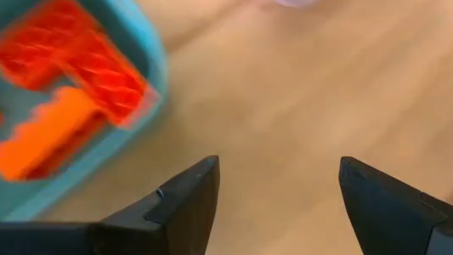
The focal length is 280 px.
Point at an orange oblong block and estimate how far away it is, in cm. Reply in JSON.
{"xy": [25, 158], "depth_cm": 16.6}
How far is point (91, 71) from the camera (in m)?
0.186
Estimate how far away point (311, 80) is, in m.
0.225
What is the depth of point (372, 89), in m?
0.229
